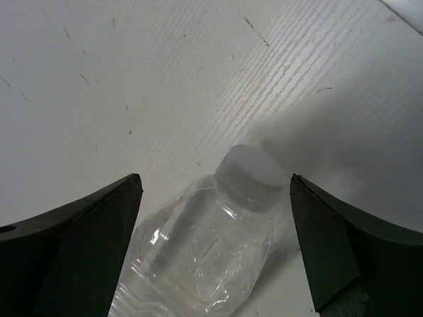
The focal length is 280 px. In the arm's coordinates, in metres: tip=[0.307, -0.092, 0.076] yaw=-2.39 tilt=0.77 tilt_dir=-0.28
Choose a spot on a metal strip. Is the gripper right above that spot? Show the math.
Metal strip: at (418, 8)
Going straight down, the gripper lands at: (257, 155)
Offset right in the picture ≈ 0.087 m
Offset up in the picture ≈ 0.091 m
Picture right, in the arm's axes = (cos(yaw), sin(yaw)) = (cos(-2.39), sin(-2.39)) = (-0.731, -0.683)
Picture up, in the arm's axes = (-sin(yaw), cos(yaw)) = (0.683, -0.731)
Move = offset right · picture right + offset up · picture up = 0.087 · (-0.731, -0.683) + 0.091 · (0.683, -0.731) = (-0.001, -0.126) m
New position = tip + move = (0.307, -0.092) + (-0.001, -0.126) = (0.306, -0.218) m
Length of the move = √((-0.001)² + (-0.126)²) = 0.126 m
Lined up (within 0.02 m)? 0.126 ≥ 0.02, so no
